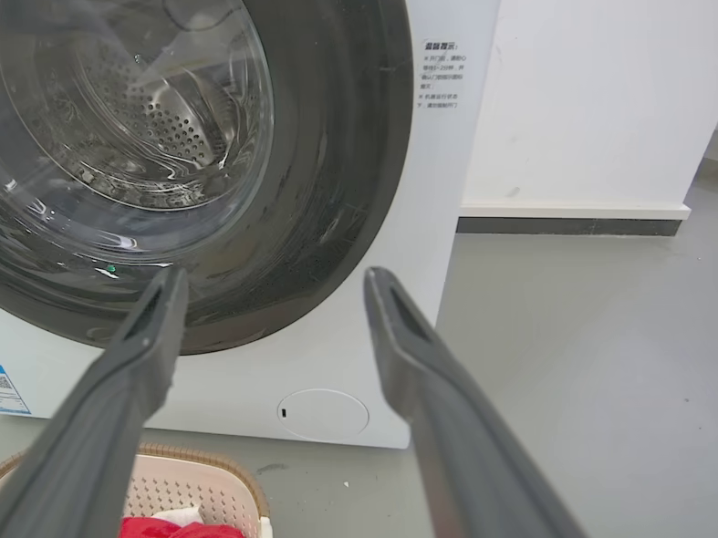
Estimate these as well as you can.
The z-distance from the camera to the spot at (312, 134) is 33.5 centimeters.
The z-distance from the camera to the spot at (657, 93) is 95.0 centimeters.
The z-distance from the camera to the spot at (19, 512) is 5.5 centimeters.
